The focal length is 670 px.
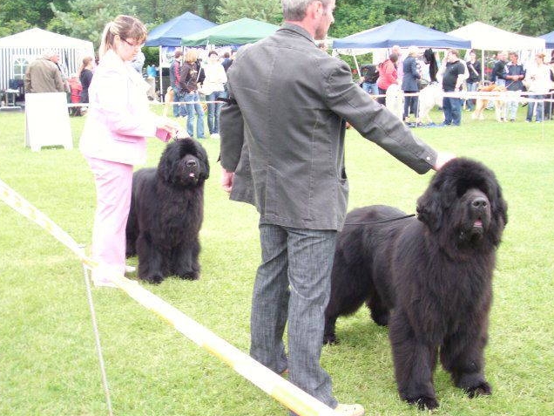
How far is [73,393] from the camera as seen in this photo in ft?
13.4

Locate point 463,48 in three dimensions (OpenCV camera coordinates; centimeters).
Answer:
(684, -583, 2434)

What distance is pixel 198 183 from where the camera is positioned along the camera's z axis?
20.1 ft

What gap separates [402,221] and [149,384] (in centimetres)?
192

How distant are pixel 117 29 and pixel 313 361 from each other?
3.11 meters

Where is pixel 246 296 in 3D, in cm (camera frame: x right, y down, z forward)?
(-26, 77, 584)

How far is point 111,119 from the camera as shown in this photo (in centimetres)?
526

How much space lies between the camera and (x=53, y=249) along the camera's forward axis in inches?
290

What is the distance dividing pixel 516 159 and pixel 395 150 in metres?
10.7

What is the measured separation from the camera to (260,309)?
152 inches

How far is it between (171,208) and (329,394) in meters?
2.86

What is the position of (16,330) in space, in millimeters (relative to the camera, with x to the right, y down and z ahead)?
(-1947, 913, 5032)

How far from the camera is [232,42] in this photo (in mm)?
24232

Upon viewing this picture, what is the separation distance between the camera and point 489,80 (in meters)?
29.1

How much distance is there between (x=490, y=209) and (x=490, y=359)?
4.79 ft

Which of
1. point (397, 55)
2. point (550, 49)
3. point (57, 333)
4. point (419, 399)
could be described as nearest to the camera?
point (419, 399)

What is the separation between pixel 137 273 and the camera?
6525 millimetres

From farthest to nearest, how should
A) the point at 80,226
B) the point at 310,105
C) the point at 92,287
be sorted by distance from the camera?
1. the point at 80,226
2. the point at 92,287
3. the point at 310,105

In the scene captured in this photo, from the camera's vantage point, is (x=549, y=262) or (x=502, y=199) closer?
(x=502, y=199)

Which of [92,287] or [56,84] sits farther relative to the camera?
[56,84]

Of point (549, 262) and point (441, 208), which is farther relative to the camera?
point (549, 262)

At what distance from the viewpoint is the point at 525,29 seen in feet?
145

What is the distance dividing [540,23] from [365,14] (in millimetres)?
12020
